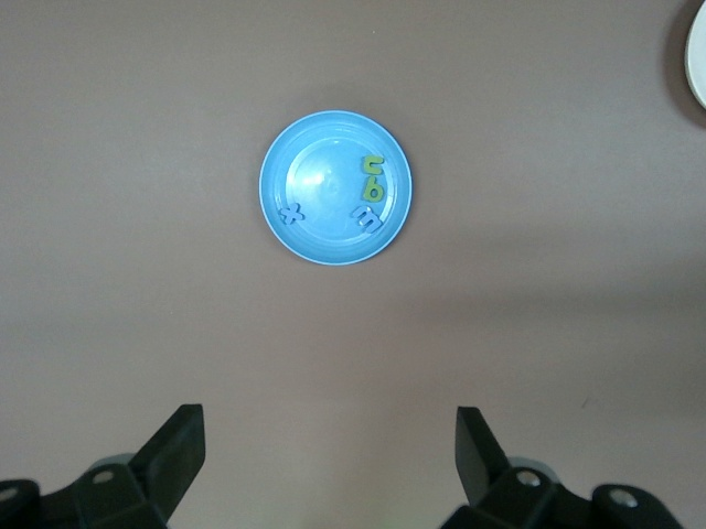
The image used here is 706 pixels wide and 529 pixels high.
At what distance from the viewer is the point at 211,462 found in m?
0.654

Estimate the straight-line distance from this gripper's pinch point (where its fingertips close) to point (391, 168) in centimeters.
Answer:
45.0

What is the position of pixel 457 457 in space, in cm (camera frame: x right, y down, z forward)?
(3.6, 6.7, 15.2)

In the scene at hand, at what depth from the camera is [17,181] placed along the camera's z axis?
585 mm

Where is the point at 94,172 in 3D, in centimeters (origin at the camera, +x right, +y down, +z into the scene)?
(-35.9, -13.3, 58.1)

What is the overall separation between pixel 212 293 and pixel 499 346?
41.8cm

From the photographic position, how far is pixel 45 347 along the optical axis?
0.626 metres

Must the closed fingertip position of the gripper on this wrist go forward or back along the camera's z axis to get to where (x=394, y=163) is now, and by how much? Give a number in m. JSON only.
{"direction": "forward", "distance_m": 0.397}

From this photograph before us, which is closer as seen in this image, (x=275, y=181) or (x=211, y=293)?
(x=275, y=181)

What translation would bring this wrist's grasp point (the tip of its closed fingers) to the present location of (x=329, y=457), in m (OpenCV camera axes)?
(-0.031, 0.226, 0.485)

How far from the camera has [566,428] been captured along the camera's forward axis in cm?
63.5

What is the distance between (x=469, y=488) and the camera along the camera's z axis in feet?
0.424

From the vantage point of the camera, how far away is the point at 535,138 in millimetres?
565

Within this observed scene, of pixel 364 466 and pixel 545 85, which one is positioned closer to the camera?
pixel 545 85

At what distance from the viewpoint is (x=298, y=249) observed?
0.576 metres

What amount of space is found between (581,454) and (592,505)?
2.149ft

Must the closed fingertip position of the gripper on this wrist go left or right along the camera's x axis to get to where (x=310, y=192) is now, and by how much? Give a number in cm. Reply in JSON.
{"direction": "left", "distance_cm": 5.2}

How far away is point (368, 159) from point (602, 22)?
34.3 centimetres

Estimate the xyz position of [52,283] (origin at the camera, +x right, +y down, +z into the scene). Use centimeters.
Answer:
(-43.7, 2.1, 60.9)

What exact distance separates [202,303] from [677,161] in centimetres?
68.1

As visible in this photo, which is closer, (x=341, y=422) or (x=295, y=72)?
(x=295, y=72)

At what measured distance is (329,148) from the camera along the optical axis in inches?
22.28

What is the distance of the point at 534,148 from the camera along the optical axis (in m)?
0.567

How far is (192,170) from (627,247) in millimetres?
607

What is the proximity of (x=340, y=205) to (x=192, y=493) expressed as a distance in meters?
0.504
